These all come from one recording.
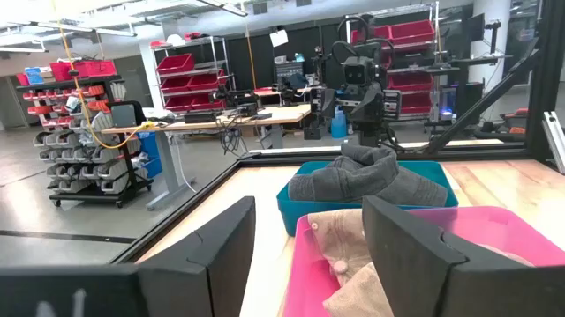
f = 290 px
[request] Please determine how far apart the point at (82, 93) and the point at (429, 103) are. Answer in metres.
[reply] 4.39 m.
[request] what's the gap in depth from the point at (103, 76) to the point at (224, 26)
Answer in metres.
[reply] 2.28 m.
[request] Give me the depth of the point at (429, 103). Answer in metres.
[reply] 4.27 m.
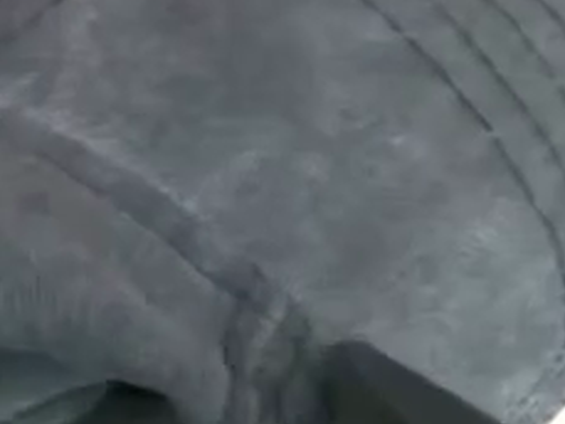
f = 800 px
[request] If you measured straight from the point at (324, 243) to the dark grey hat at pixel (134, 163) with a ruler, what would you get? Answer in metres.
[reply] 0.03 m.
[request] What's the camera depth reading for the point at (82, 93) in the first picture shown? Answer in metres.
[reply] 2.63 m.
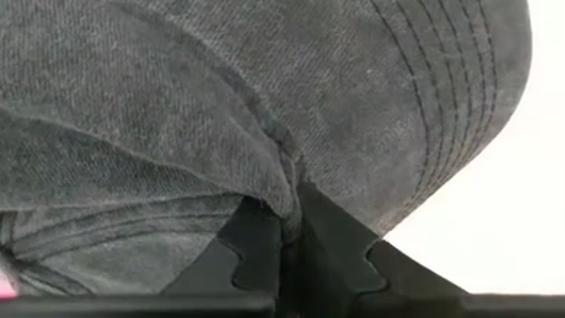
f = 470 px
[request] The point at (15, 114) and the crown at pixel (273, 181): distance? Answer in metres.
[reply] 0.05 m.
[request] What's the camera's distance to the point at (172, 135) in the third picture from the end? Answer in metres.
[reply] 3.47 m.
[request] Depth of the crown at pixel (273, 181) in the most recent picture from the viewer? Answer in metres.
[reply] 0.09 m.
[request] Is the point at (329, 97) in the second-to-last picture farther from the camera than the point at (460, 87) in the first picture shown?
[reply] No.
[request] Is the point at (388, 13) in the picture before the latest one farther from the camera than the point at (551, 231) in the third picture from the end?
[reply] No.
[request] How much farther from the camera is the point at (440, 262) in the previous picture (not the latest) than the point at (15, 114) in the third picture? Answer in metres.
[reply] 0.04 m.
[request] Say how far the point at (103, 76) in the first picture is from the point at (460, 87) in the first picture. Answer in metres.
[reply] 4.12 m.
